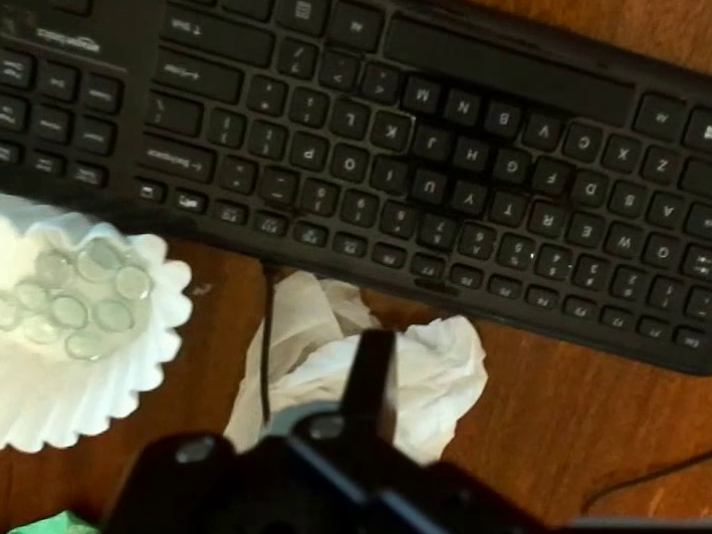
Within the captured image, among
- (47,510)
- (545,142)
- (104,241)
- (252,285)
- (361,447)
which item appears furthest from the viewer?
(47,510)

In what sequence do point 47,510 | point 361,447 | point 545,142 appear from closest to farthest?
point 361,447 → point 545,142 → point 47,510

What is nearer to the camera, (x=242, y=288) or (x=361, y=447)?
(x=361, y=447)

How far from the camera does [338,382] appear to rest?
378 mm

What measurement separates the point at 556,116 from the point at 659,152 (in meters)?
0.049

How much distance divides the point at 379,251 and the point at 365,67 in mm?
83

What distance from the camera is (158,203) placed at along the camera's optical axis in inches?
13.97

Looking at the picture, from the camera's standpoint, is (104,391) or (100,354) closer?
(104,391)

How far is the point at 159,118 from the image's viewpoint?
342 millimetres

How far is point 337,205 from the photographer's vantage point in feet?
1.132

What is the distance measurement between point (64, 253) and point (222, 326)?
0.271 ft

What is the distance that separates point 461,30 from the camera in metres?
0.322

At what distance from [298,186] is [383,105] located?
0.175 ft

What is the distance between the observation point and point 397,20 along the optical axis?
0.321 meters

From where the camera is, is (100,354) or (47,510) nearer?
(100,354)

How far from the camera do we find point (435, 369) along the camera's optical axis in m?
0.369

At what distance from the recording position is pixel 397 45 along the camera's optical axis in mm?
323

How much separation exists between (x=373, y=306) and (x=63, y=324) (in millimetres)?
157

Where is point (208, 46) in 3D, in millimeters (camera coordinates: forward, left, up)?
(333, 63, 96)

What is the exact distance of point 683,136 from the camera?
0.318m

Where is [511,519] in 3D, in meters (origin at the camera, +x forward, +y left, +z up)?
(0.086, -0.019, -0.030)

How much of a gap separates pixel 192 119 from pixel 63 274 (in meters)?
0.109

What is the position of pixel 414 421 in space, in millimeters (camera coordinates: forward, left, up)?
(373, -30, -79)
